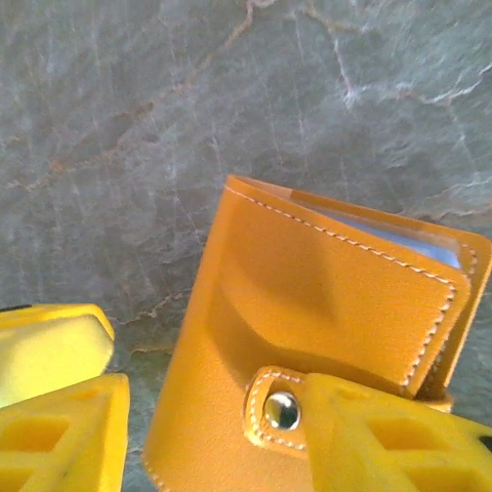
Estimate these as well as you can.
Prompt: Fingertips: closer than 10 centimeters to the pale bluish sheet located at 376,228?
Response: Yes.

